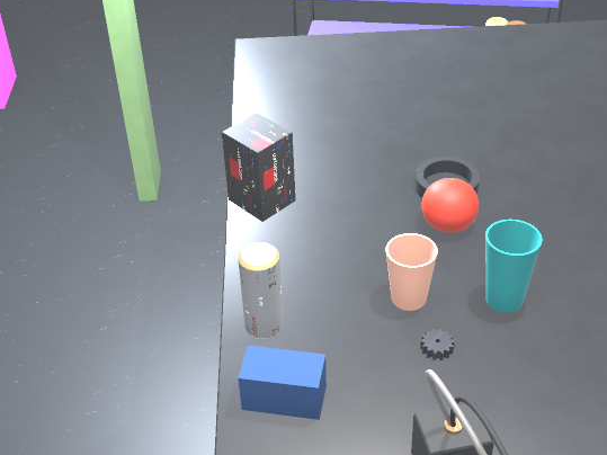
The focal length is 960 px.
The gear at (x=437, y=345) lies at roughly 1.26 m from the camera.
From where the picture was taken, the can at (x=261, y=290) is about 1.23 m away.
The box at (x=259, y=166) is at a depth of 1.41 m.
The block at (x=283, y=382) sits 1.16 m from the camera.
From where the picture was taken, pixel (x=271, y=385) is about 1.16 m away.
